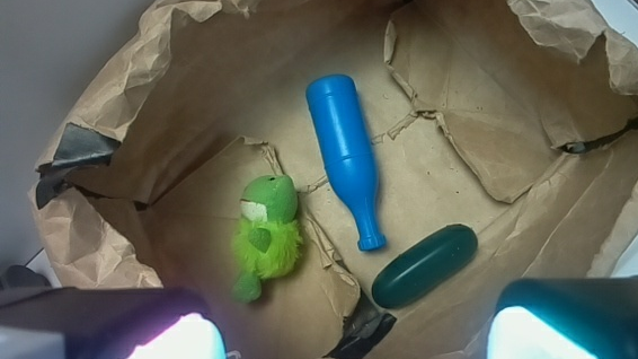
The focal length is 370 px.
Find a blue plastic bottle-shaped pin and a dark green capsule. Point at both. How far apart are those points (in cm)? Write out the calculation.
Blue plastic bottle-shaped pin: at (346, 156), depth: about 22.6 cm
Dark green capsule: at (425, 264), depth: about 22.1 cm
Offset in the image plane: about 8.0 cm
Depth offset = 22.6 - 22.1 = 0.5 cm
Straight-line distance = sqrt(offset in the image plane^2 + depth offset^2) = sqrt(8.0^2 + 0.5^2) = 8.0 cm
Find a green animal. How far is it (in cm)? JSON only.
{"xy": [269, 236], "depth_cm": 21.5}
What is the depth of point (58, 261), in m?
0.144
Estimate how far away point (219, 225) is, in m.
0.252
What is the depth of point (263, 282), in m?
0.240
